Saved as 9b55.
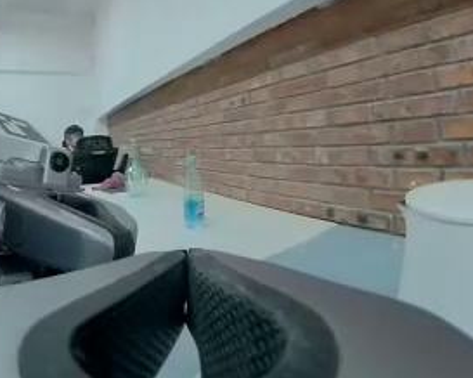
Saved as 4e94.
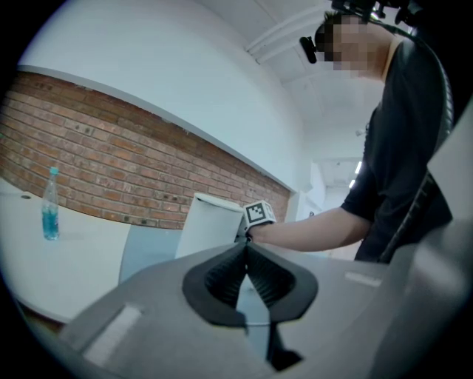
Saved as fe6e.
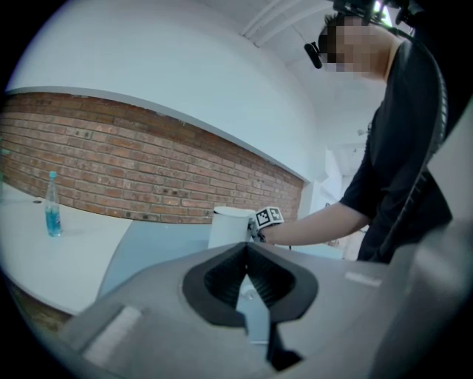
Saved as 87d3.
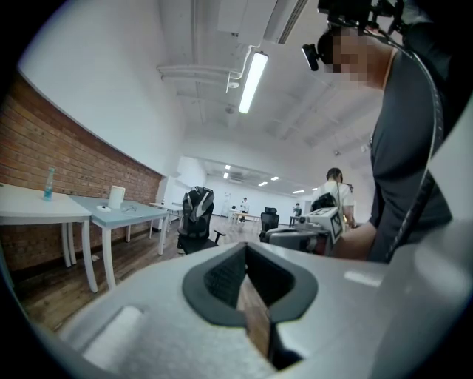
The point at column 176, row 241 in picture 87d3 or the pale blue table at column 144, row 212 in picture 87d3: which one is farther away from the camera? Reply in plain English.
I'd go with the point at column 176, row 241 in picture 87d3.
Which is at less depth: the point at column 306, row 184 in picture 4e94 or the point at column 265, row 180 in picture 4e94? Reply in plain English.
The point at column 265, row 180 in picture 4e94, by the look of it.
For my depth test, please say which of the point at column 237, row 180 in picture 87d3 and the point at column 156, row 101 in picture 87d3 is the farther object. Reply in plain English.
Looks like the point at column 237, row 180 in picture 87d3.
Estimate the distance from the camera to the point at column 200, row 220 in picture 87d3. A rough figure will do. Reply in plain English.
Its depth is about 1.59 m.
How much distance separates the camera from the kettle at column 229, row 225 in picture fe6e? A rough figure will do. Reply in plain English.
Roughly 0.35 m.
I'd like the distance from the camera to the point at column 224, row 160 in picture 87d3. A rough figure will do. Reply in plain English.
Roughly 2.92 m from the viewpoint.
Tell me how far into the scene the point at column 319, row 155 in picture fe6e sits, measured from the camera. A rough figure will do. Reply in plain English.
The depth is 1.62 m.
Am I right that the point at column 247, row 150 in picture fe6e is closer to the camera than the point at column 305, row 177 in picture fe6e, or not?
Yes
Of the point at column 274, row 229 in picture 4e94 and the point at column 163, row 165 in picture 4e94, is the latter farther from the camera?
Yes
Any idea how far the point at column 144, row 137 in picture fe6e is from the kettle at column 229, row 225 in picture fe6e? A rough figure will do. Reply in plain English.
roughly 0.70 m
